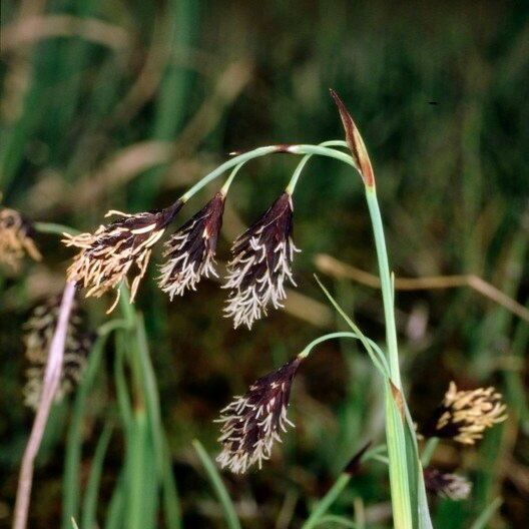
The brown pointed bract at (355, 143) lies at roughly 0.190 m from the camera.
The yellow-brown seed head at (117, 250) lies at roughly 0.189 m from the camera.
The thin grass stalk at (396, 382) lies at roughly 0.193 m from the camera.
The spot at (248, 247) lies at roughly 0.195 m from the camera.
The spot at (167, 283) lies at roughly 0.195 m from the camera.
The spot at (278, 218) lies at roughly 0.194 m from the camera.
